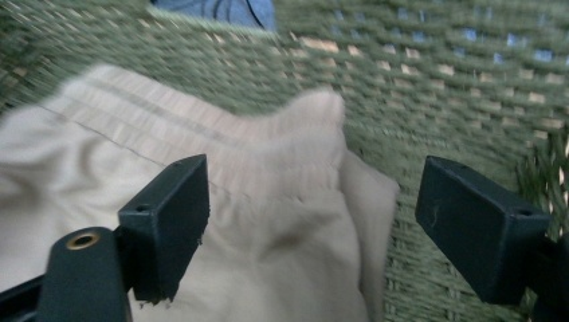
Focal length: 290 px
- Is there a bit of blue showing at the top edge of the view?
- Yes, a small blue piece
- What's the camera's distance to the point at pixel (436, 101), in cm? Use a full sentence.
- From the look of it, the point at pixel (436, 101) is 15.1 centimetres from the camera.
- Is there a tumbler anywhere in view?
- No, no tumbler
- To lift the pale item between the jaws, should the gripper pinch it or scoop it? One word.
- Pinch
